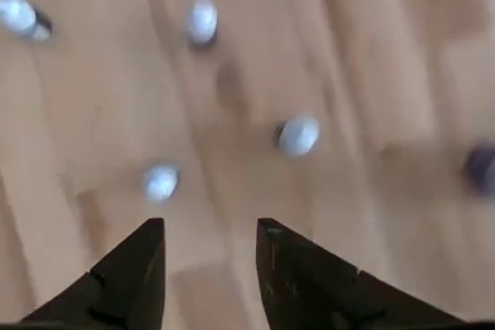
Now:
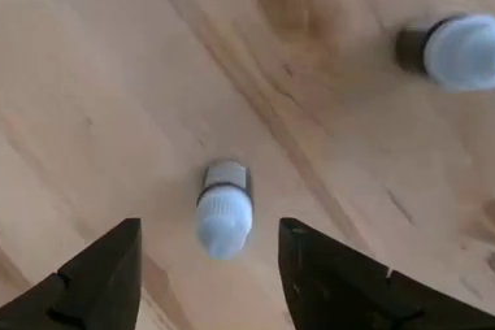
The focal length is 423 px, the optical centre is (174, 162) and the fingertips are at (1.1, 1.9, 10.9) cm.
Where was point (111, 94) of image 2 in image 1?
[117, 103]
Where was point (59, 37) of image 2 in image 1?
[103, 61]
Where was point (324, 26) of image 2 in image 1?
[243, 110]
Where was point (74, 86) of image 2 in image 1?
[99, 90]
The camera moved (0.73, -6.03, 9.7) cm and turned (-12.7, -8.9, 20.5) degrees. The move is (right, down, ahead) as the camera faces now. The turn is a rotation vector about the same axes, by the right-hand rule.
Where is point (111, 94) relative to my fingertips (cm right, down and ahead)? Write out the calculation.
In image 1: (117, 103)
Lens distortion: small
Without the rotation = (117, 103) rotated by (12.7, 8.9, -20.5) degrees = (146, 19)
Shift in y = 19 - 94 = -75 px
Pixels from centre = 19 - 162 = -143 px
Depth = (focal length * move down - pixels from centre * move ahead) / shift = (423 * (-6.03) - (-143) * 9.7) / (-75) = (-2550.69 - (-1387.1)) / (-75) = -1163.59 / (-75) = 15.5 cm
Right of the camera = (x - centre x) * depth / focal length = (111 - 174) * 15.5 / 423 = -2.3 cm
Down from the camera = (y - centre y) * depth / focal length = (94 - 162) * 15.5 / 423 = -2.5 cm
From the fingertips = (right, down, depth) - fingertips = (-2.3, -2.5, 15.5) - (1.1, 1.9, 10.9) = (-3.4, -4.4, 4.6) cm
If I closed now, would that point be between the fingertips? no
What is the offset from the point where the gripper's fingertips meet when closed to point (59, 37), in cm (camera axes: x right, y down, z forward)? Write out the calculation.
In image 1: (103, 61)
Lens distortion: small
Without the rotation = (103, 61) rotated by (12.7, 8.9, -20.5) degrees = (116, -18)
Shift in x = 116 - 59 = 57 px
Pixels from centre = 116 - 174 = -58 px
Depth = (focal length * move right - pixels from centre * move ahead) / shift = (423 * 0.73 - (-58) * 9.7) / 57 = (308.79 - (-562.6)) / 57 = 871.39 / 57 = 15.3 cm
Right of the camera = (x - centre x) * depth / focal length = (59 - 174) * 15.3 / 423 = -4.2 cm
Down from the camera = (y - centre y) * depth / focal length = (37 - 162) * 15.3 / 423 = -4.5 cm
From the fingertips = (right, down, depth) - fingertips = (-4.2, -4.5, 15.3) - (1.1, 1.9, 10.9) = (-5.3, -6.4, 4.4) cm
If I closed now, would that point be between the fingertips? no
